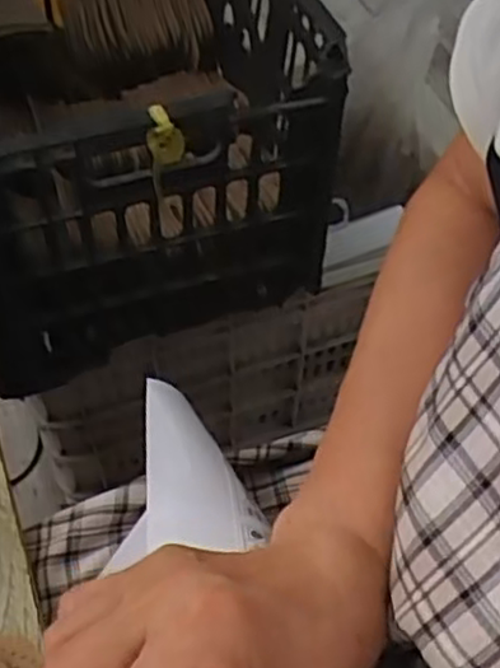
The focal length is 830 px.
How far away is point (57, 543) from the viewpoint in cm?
42.7

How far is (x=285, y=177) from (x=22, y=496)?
22.63 inches

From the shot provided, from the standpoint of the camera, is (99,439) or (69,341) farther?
(99,439)

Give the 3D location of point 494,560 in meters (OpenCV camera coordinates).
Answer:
(0.075, 0.070, 0.256)

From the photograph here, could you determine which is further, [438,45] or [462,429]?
[438,45]

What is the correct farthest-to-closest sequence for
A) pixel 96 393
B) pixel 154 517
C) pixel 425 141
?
pixel 425 141
pixel 96 393
pixel 154 517

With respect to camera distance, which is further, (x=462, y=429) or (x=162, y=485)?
(x=162, y=485)

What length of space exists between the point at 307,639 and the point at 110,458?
2.408ft

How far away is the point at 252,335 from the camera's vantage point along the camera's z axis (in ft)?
2.899

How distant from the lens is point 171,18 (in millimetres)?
870

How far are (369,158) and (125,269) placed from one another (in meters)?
0.410

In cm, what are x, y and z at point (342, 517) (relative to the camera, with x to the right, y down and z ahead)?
(3.5, 6.9, 31.1)

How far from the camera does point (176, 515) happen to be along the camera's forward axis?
37.7 centimetres

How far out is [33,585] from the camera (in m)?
0.405

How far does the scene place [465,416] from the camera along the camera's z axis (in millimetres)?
272

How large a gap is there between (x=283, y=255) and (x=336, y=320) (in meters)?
0.194

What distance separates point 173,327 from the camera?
30.73 inches

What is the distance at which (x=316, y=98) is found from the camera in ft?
2.058

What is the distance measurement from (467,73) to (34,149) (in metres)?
0.313

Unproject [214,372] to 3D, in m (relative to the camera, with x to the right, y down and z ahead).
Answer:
(-0.039, 0.042, 0.906)

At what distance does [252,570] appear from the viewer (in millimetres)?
283

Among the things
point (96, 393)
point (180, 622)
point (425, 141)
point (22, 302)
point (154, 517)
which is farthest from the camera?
point (425, 141)

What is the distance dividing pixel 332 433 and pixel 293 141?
35.6 centimetres
